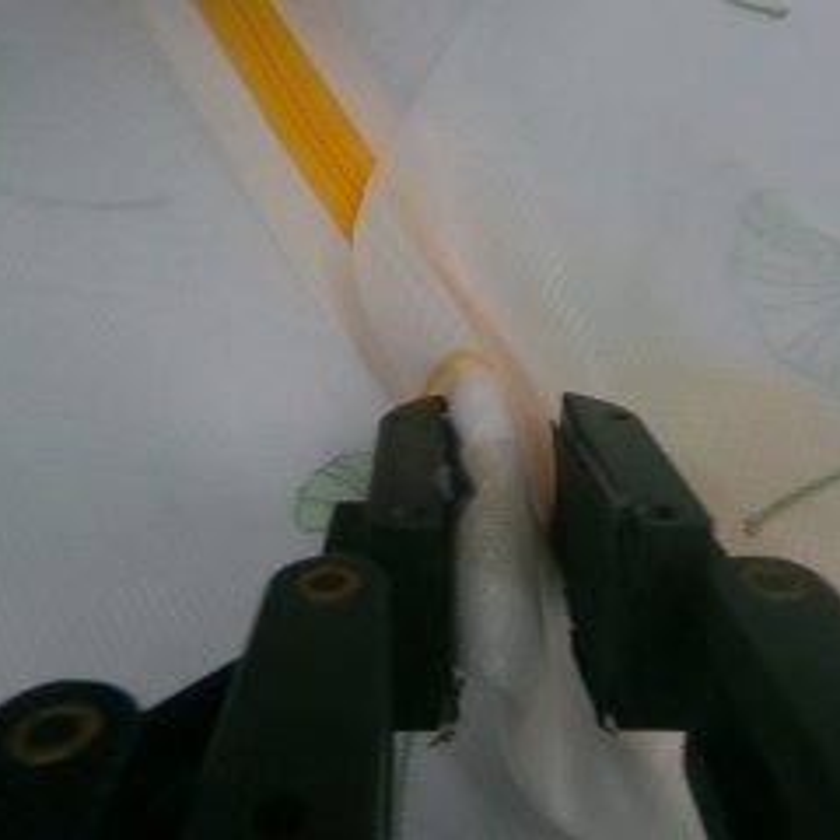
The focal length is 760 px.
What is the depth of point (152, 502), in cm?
11.1
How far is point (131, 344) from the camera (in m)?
0.118
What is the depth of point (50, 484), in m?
0.111
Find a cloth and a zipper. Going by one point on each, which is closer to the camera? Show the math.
Cloth: pixel (495, 579), depth: about 8.6 cm
Zipper: pixel (299, 120), depth: about 13.1 cm
Depths: 8.6 < 13.1
Closer: cloth
